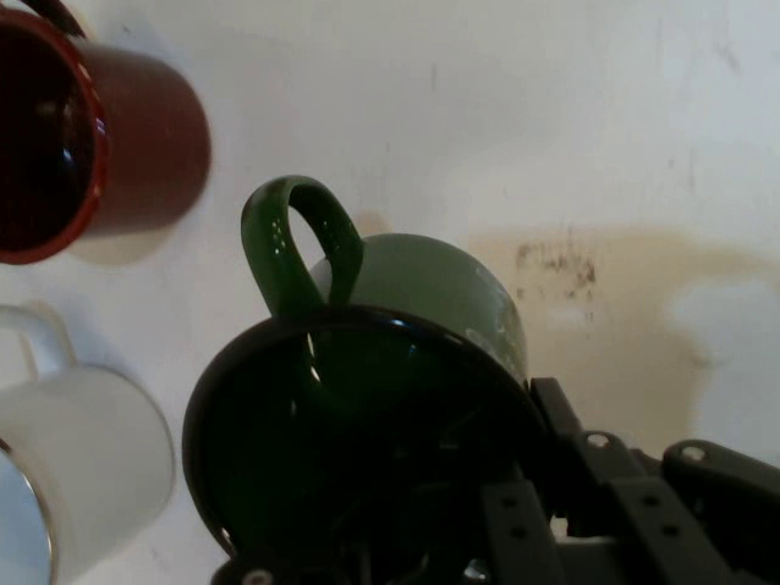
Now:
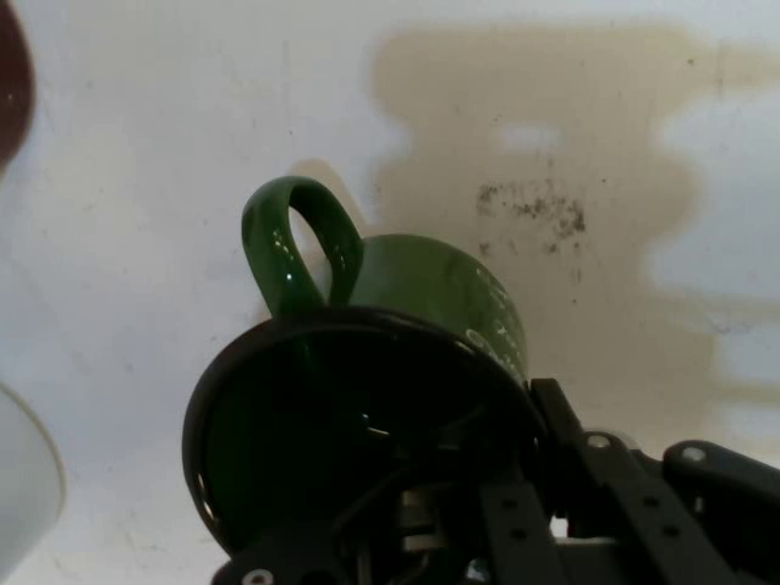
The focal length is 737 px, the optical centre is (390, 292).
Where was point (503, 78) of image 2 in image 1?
[536, 169]
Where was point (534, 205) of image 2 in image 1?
[558, 262]
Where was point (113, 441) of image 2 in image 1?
hidden
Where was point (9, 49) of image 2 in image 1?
[198, 139]
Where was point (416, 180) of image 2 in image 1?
[471, 239]
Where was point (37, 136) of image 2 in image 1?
[204, 201]
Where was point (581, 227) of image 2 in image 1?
[592, 279]
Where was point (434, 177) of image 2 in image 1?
[485, 238]
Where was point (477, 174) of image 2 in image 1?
[516, 236]
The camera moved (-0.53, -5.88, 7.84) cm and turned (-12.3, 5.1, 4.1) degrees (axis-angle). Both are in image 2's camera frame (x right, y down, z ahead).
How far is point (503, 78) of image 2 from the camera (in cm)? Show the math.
In image 1: (536, 169)
Lens distortion: small
Corrected for the turn = (536, 169) rotated by (12.3, -5.1, -4.1) degrees = (460, -8)
Parallax in y = -8 - 78 = -86 px
Pixels from centre = -8 - 292 = -300 px
Depth = (focal length * move down - pixels from centre * move ahead) / parallax = (737 * (-5.88) - (-300) * 7.84) / (-86) = (-4333.56 - (-2352)) / (-86) = -1981.56 / (-86) = 23.0 cm
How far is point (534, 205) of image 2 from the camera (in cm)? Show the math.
In image 1: (558, 262)
Lens distortion: small
Corrected for the turn = (558, 262) rotated by (12.3, -5.1, -4.1) degrees = (486, 91)
Parallax in y = 91 - 205 = -114 px
Pixels from centre = 91 - 292 = -201 px
Depth = (focal length * move down - pixels from centre * move ahead) / parallax = (737 * (-5.88) - (-201) * 7.84) / (-114) = (-4333.56 - (-1575.84)) / (-114) = -2757.72 / (-114) = 24.2 cm
